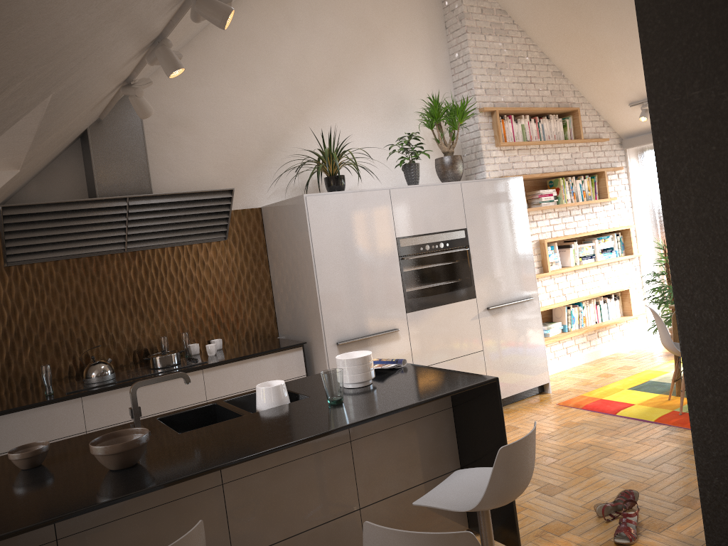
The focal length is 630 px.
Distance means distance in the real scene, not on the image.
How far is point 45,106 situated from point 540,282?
17.4ft

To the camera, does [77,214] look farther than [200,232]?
No

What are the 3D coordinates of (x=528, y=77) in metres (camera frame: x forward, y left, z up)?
(6.58, -1.72, 1.76)

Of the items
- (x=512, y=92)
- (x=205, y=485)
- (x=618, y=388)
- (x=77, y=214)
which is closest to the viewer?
(x=205, y=485)

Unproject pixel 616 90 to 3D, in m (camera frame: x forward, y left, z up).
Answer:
(6.75, -2.70, 1.67)

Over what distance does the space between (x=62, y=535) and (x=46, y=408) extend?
5.75 ft

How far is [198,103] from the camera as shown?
4.97m

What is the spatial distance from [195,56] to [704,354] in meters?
4.99

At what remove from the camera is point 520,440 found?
2.16 meters

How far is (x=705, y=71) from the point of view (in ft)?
1.67

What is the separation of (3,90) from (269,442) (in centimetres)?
150

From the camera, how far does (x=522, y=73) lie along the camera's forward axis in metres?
6.53

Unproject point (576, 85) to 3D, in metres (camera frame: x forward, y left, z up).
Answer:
(6.94, -2.34, 1.77)

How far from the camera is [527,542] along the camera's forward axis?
125 inches

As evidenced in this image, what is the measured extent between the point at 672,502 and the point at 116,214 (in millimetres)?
3853

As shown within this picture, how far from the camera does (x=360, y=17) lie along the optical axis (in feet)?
19.2

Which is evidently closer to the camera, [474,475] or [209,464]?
[209,464]

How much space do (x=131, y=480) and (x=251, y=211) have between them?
3.21 meters

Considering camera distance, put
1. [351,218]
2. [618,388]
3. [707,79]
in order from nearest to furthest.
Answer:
[707,79] → [351,218] → [618,388]

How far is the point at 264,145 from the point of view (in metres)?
5.25

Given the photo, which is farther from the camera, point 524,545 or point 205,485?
point 524,545

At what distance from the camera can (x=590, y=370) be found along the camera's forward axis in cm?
637

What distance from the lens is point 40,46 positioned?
1.30m
